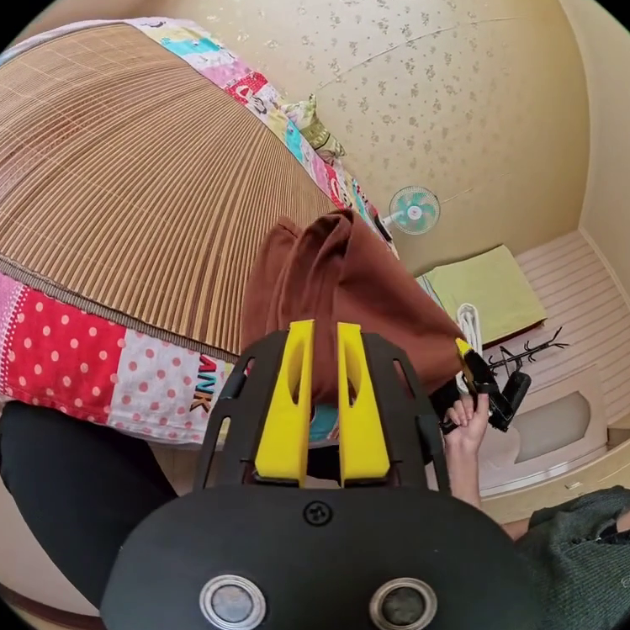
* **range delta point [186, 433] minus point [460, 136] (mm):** -1173
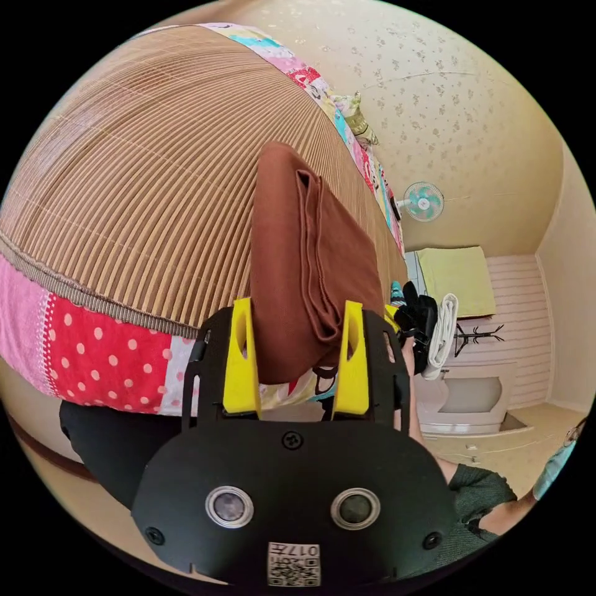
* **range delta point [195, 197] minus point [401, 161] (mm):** -1050
